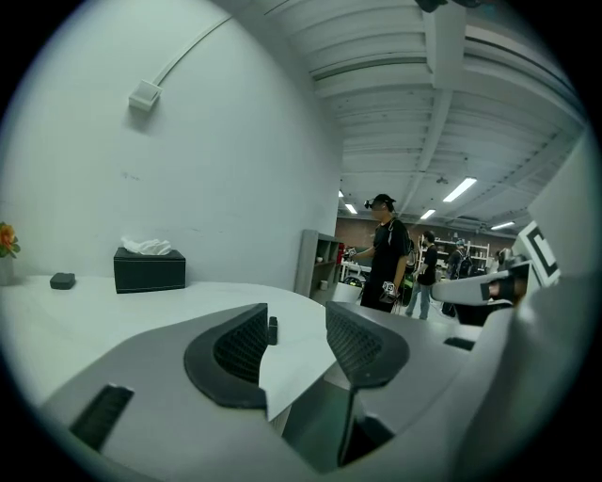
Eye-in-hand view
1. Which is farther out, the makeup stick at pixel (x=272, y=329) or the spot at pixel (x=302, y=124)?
spot at pixel (x=302, y=124)
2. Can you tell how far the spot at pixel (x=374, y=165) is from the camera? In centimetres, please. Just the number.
241.8
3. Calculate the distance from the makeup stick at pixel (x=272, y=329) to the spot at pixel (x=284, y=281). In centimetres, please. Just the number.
76.3
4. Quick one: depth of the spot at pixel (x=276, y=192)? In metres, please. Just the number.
0.817
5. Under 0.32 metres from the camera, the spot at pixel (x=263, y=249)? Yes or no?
no
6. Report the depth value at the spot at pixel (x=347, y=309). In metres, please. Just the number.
0.095
